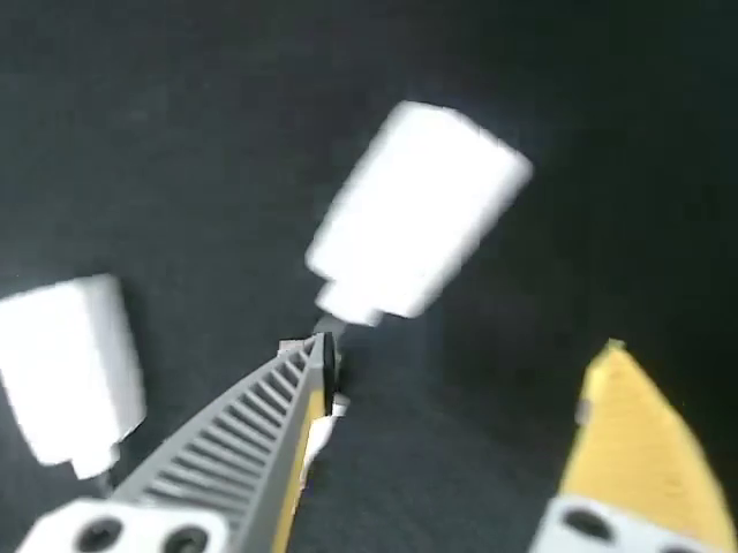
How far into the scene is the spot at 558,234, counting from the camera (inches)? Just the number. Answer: 5.9
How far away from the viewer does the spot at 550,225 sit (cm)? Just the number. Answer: 15.0
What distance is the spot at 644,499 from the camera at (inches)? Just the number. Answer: 3.1
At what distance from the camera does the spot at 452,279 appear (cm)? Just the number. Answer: 15.5
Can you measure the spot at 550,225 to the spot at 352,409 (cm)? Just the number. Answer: 8.1
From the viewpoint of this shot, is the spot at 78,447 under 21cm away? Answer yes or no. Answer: yes
